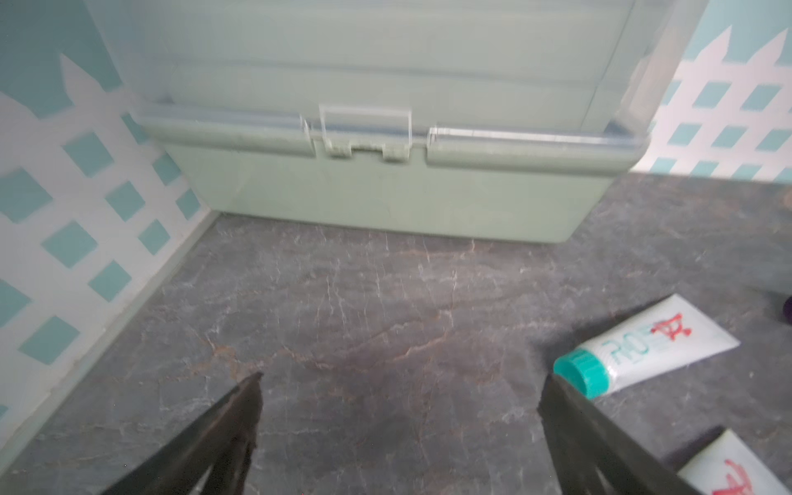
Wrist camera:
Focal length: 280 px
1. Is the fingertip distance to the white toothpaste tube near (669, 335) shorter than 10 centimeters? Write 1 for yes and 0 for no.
0
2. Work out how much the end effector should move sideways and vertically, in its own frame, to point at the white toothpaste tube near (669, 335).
right: 19.3 centimeters and down: 5.7 centimeters
